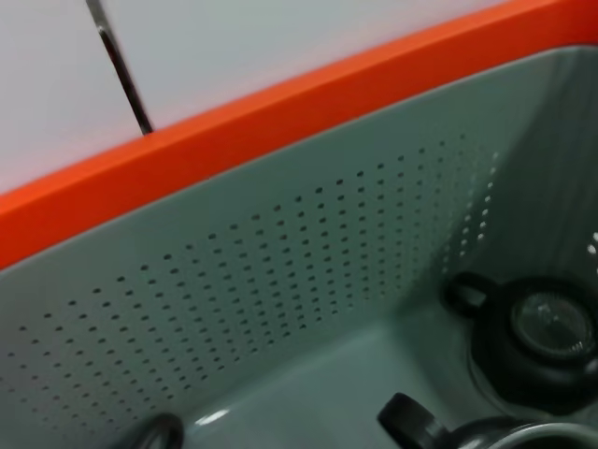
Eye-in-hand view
distance from camera to the bin near <281, 271>?
=> 29.2 centimeters or so.
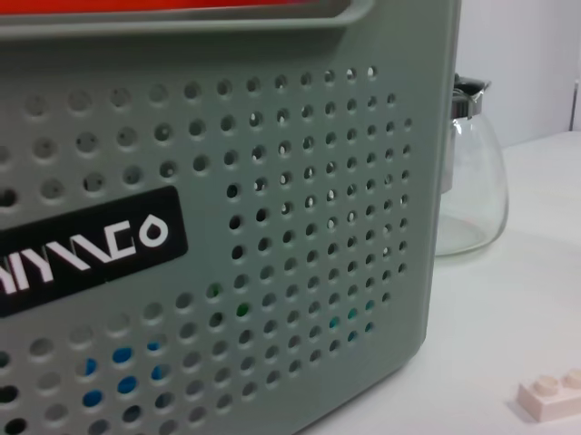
distance from camera to the spot at pixel <181, 137>?
=> 15.5 centimeters or so.
